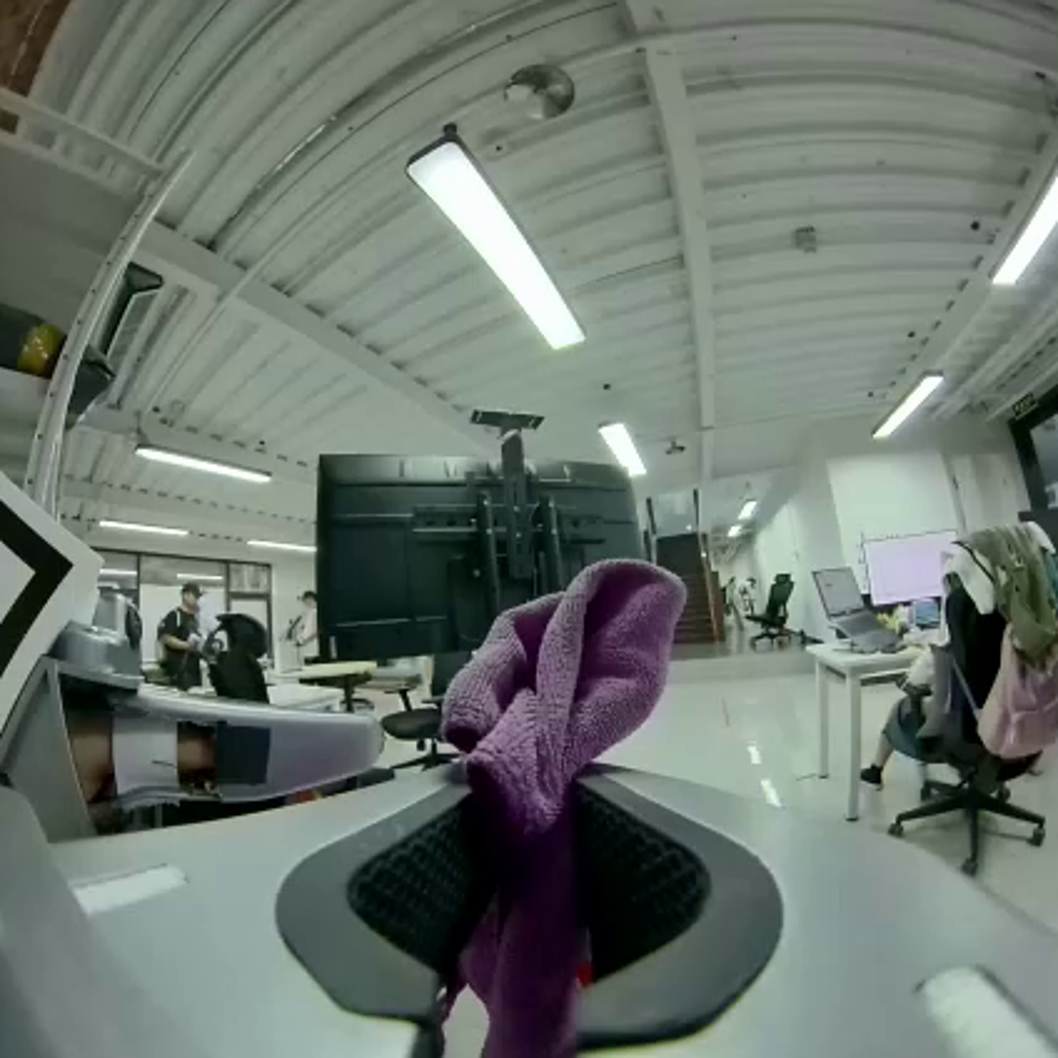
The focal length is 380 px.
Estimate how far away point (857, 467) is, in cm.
319.4
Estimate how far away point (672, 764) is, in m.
2.282
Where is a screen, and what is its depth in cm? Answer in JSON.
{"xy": [472, 537], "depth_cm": 116.7}
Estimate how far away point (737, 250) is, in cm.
152.4
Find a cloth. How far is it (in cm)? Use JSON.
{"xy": [550, 737], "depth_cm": 9.4}
